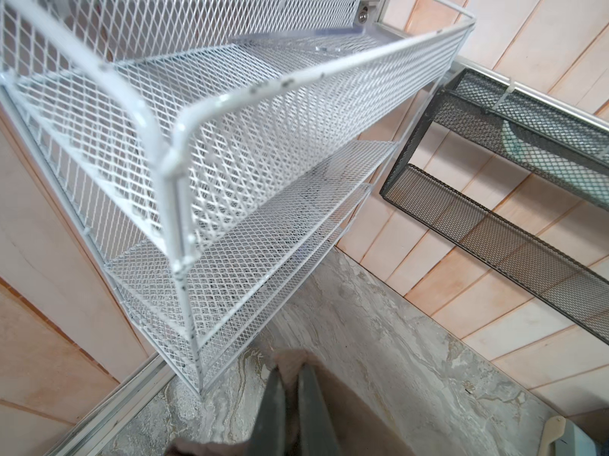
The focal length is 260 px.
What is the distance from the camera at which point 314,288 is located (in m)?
0.526

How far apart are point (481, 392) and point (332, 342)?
0.285 m

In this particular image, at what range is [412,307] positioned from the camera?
55.6 centimetres

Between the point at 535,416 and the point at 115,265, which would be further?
the point at 535,416

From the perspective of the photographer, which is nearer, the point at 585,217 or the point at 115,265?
the point at 115,265

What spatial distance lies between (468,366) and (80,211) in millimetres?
631

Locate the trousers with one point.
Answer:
(347,414)

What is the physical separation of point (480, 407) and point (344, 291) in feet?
0.967

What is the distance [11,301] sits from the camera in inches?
7.43

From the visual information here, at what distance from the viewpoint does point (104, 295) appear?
0.873 feet

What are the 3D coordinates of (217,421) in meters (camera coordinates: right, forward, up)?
(-0.124, 0.351, -0.258)

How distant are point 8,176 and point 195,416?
344mm

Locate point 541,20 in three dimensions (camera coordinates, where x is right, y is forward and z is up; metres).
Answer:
(0.256, 0.300, 0.211)

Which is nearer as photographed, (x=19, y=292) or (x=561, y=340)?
(x=19, y=292)

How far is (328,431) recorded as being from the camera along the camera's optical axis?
2.50 inches

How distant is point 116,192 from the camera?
0.085m

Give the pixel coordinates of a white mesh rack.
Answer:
(248, 158)

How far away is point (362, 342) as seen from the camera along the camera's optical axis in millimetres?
480

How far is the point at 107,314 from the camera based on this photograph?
0.931 feet
